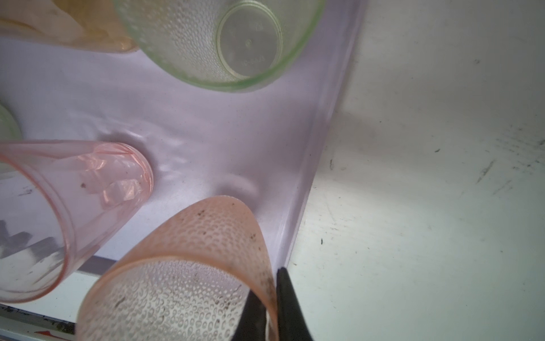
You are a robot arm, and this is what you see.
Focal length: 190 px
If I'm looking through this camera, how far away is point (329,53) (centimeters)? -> I'd say 13.2 centimeters.
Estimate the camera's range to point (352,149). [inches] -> I'd estimate 6.0 inches.
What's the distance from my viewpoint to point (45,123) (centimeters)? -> That's 14.6 centimeters.
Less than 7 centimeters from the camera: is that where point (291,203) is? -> no
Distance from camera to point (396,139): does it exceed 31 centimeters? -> no
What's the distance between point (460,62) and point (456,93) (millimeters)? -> approx 19 millimeters
